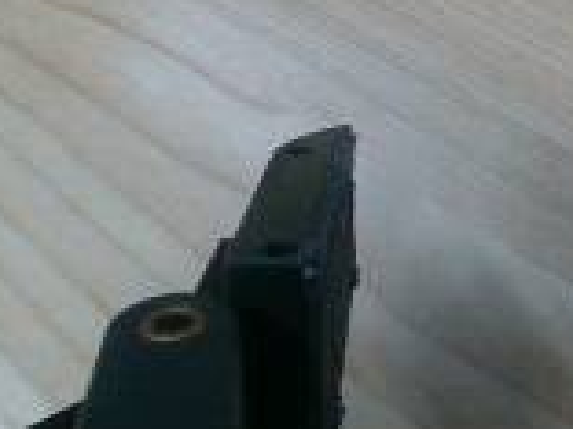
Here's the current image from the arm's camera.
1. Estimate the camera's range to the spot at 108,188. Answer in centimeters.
around 13.8 centimeters
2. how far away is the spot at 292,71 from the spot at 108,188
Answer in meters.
around 0.038 meters
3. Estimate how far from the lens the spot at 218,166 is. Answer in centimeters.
around 13.7 centimeters
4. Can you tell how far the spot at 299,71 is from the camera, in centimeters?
around 14.4 centimeters
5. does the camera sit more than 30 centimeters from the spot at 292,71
nope
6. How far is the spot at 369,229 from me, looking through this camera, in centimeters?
around 12.9 centimeters
